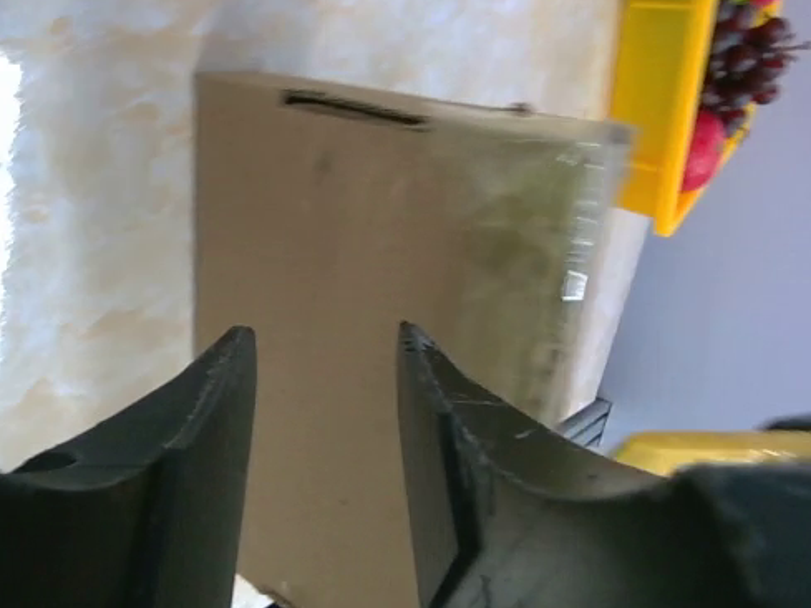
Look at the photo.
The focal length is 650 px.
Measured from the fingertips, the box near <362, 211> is 4.7 centimetres away.
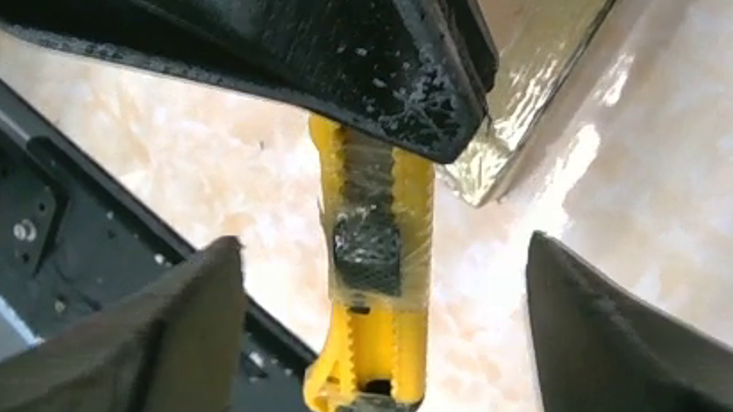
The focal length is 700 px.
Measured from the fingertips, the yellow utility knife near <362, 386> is 4.6 centimetres away.
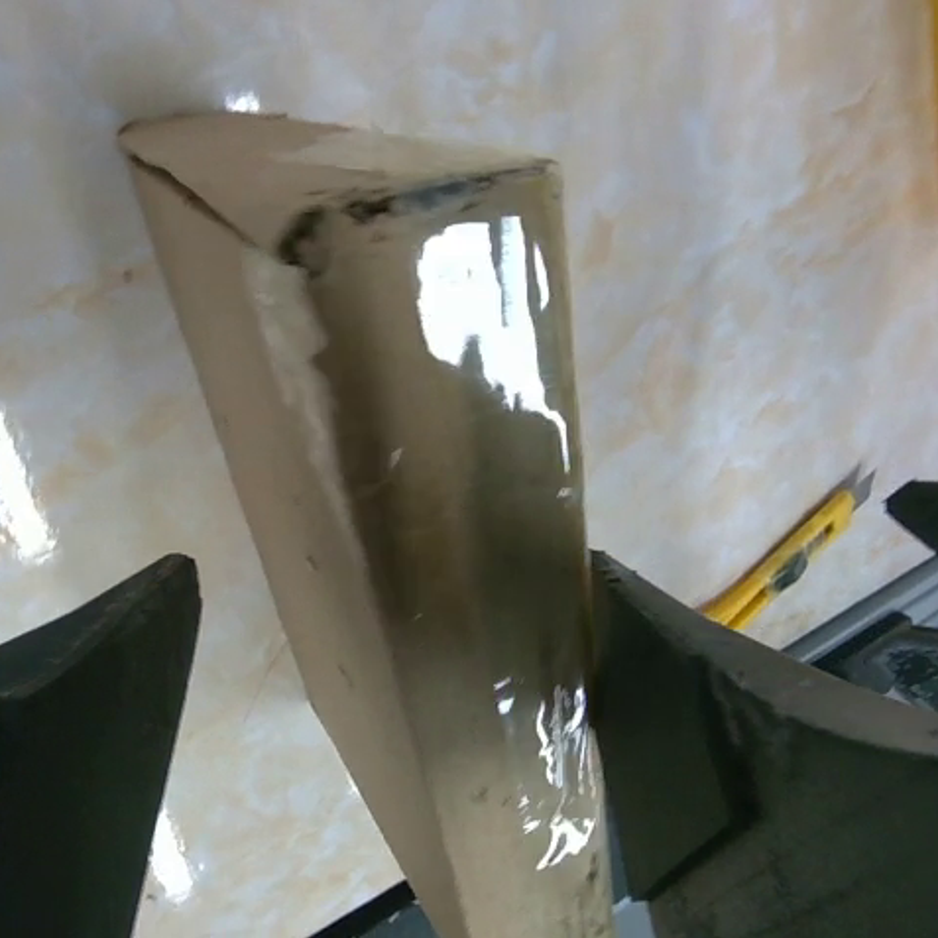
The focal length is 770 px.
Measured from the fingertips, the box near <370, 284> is 7.8 centimetres away.
